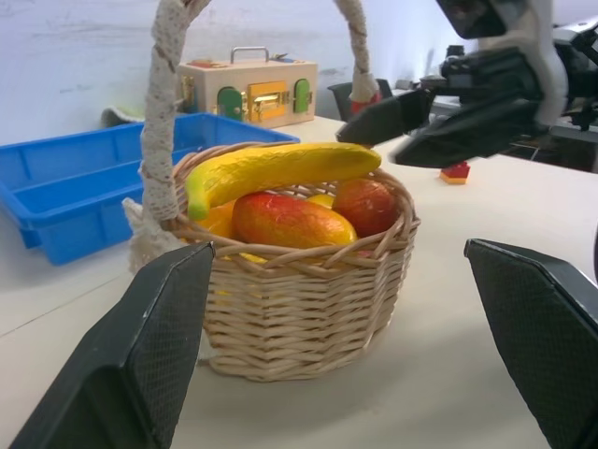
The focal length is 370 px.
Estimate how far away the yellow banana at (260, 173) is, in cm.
25.5
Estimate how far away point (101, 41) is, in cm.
62.6
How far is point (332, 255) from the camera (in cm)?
19.4
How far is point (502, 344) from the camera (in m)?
0.084
